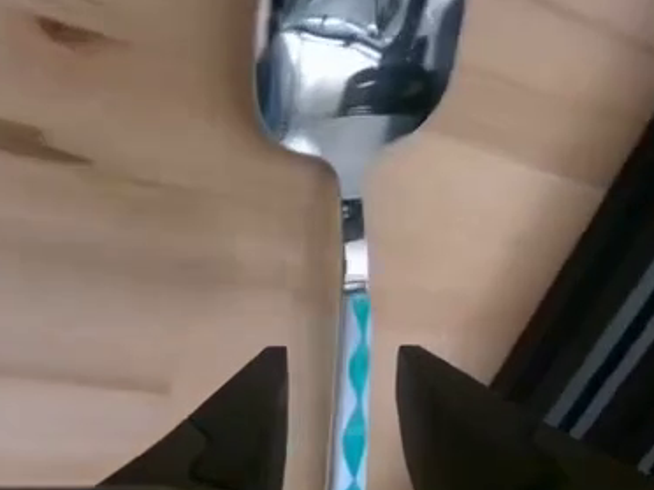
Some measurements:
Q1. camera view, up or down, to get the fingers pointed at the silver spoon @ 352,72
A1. Needs to go up.

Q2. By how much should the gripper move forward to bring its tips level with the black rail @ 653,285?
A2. 1.7 inches or so.

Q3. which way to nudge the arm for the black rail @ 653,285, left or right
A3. Easy: right.

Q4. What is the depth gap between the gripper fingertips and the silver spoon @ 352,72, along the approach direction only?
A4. Roughly 0.8 inches.

